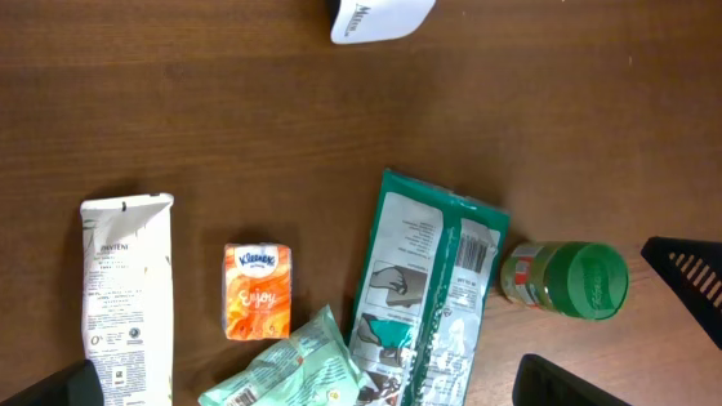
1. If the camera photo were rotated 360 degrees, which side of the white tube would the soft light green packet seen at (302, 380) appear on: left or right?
right
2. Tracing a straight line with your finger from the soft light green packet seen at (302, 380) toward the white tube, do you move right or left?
left
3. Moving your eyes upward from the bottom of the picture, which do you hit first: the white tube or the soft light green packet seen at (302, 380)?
the soft light green packet
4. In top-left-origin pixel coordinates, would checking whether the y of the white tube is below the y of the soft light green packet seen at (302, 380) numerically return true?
yes
